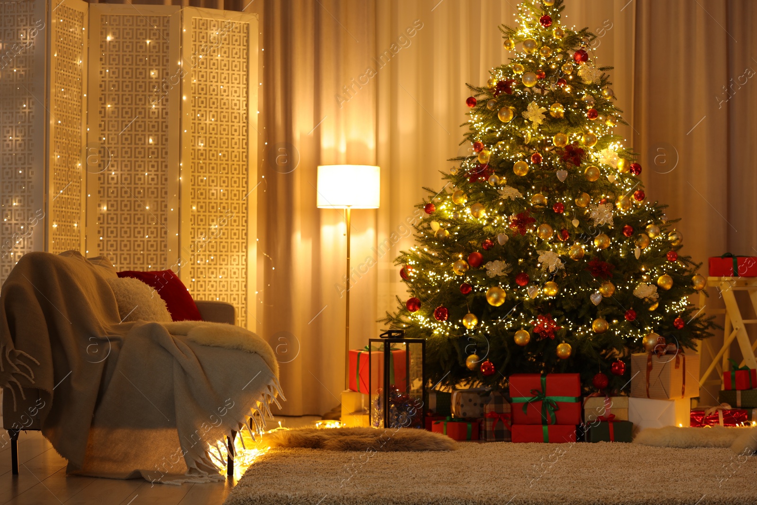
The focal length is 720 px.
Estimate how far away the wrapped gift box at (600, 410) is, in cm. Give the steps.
Edge pixels: (583, 409), (628, 408)
Actual size ≈ 21.9 cm
Apparent size = √((628 − 583)² + (409 − 408)²) = 45 px
Depth = focal length × actual size ÷ apparent size = 720 × 21.9 ÷ 45 = 350.4 cm
